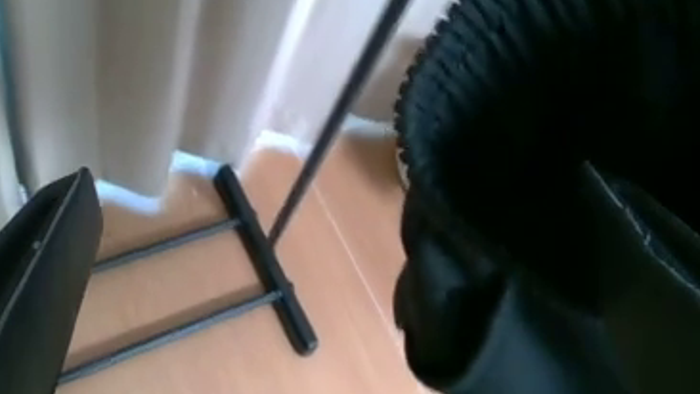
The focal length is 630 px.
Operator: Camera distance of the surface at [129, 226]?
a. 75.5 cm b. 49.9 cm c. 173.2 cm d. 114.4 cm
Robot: d
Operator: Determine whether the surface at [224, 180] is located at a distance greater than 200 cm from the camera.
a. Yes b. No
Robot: b
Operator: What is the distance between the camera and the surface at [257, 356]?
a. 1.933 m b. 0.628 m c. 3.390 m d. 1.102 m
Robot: d
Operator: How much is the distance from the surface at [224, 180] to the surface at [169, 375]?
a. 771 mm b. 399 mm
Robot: b
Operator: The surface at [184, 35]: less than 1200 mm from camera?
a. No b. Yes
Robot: b
